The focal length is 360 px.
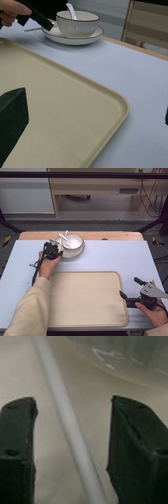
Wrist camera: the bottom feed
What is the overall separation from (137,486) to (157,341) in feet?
0.12

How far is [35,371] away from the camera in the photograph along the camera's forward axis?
0.15m

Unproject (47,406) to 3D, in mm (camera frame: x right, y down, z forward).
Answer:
(-15, -6, 142)

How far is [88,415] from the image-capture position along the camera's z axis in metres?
0.13

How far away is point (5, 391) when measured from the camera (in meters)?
0.15

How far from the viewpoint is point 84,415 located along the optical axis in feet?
0.44

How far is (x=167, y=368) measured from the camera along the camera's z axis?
10.1 centimetres

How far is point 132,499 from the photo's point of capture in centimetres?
8.3

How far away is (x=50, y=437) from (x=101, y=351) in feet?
0.12

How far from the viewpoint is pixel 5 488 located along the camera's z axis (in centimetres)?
7.2

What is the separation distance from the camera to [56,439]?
125 mm

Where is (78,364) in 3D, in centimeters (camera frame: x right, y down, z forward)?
(-0.3, -2.4, 15.4)

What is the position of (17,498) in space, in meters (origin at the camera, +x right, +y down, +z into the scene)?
(-0.014, 0.016, 0.073)

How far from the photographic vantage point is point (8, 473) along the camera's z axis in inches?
2.82
